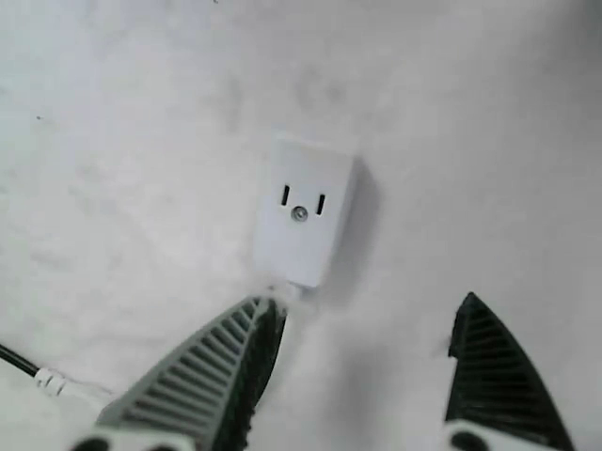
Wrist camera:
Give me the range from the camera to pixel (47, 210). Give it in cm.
18.5cm
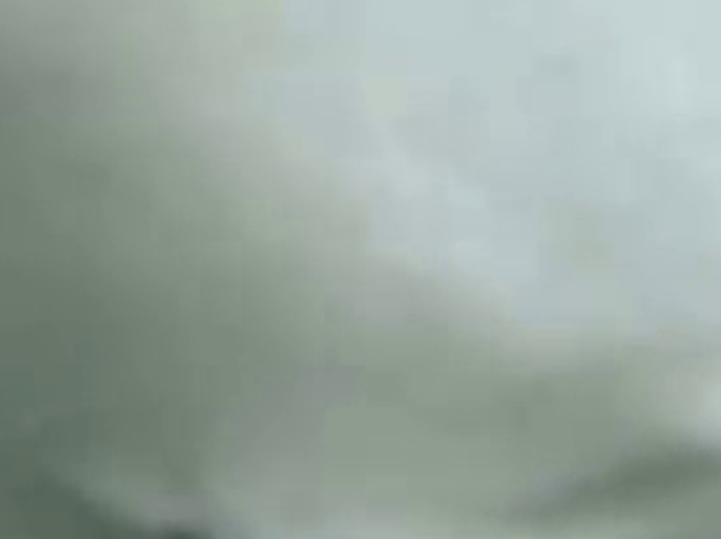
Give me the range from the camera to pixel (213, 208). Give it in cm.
12.5cm
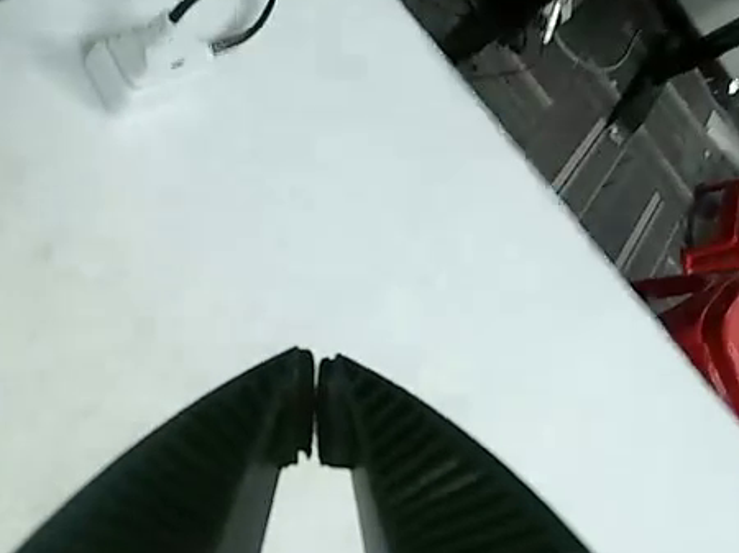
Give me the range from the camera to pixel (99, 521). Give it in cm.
8.6cm
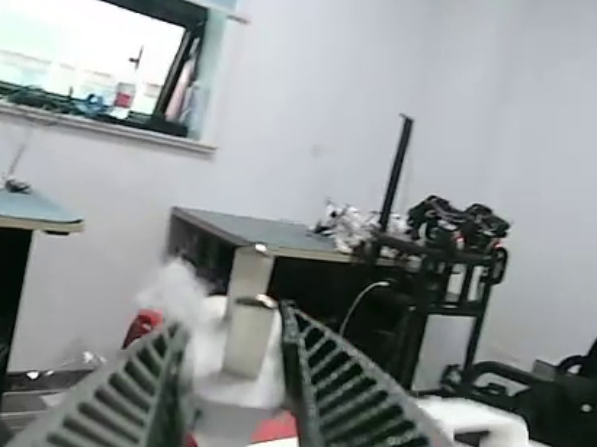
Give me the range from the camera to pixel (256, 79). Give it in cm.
198.0cm
